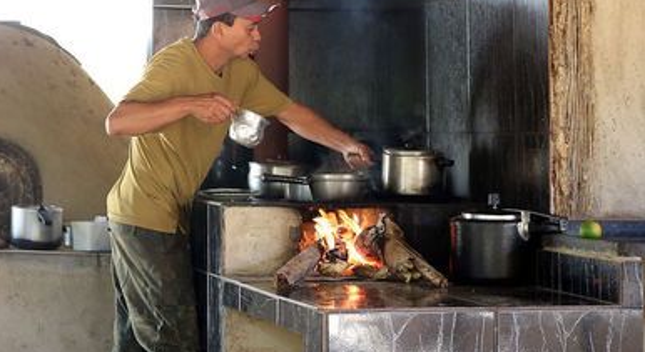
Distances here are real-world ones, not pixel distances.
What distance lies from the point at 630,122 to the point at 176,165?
1.93m

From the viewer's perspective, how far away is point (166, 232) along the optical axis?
21.2 ft

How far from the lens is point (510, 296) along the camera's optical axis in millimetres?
5691

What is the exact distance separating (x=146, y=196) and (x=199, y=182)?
27 cm

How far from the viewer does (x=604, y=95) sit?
594 cm

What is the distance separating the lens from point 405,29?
25.6 ft

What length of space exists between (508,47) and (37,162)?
128 inches

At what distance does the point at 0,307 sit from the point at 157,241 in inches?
72.6

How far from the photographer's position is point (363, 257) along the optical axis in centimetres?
640

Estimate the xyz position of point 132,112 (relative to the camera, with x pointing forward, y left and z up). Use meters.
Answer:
(6.07, 0.77, 0.26)

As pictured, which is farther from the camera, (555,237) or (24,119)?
(24,119)

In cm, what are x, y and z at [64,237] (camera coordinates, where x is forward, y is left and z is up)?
(828, 144, -34)

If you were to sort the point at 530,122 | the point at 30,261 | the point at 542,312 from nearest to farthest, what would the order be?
the point at 542,312
the point at 530,122
the point at 30,261

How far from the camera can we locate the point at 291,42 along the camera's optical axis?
8.09 meters

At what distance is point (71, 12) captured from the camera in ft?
50.6

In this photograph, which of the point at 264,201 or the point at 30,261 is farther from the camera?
the point at 30,261

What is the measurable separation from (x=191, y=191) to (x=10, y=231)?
2.13 meters

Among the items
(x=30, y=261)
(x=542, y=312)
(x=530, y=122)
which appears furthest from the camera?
(x=30, y=261)

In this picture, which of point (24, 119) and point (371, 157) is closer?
point (371, 157)

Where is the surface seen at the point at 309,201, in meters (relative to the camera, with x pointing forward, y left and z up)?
(6.51, 0.05, -0.11)

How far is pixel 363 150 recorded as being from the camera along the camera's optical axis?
677 cm

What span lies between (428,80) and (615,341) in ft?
8.25

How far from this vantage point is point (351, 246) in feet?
21.1
